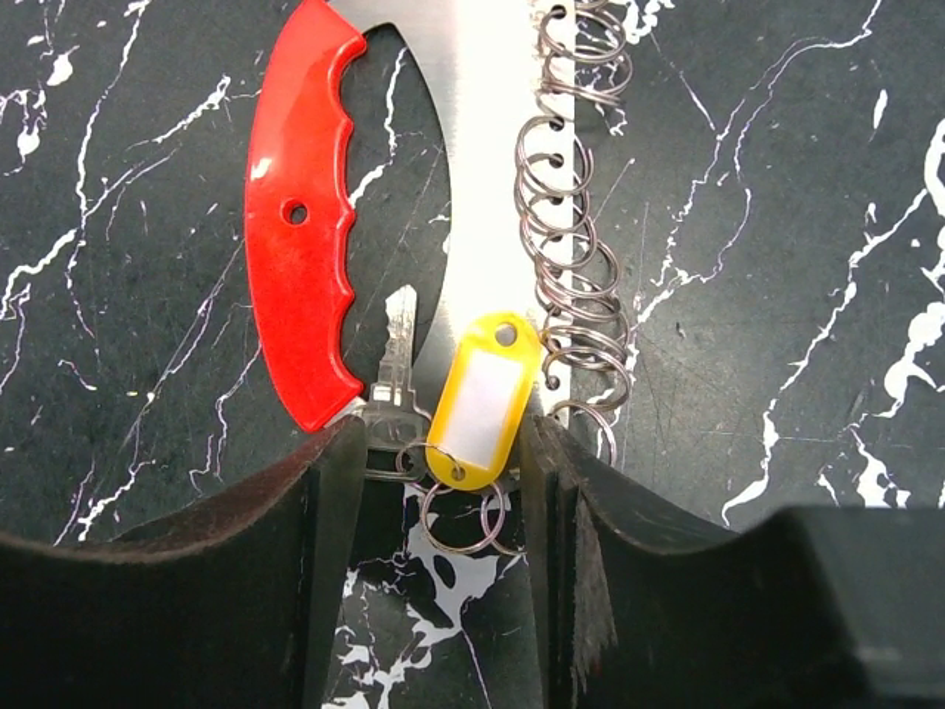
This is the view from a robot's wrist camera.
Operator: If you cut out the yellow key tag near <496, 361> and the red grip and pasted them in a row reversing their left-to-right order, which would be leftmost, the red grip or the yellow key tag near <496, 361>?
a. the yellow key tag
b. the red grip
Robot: a. the yellow key tag
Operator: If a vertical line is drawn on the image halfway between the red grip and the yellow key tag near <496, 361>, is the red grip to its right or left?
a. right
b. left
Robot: b. left
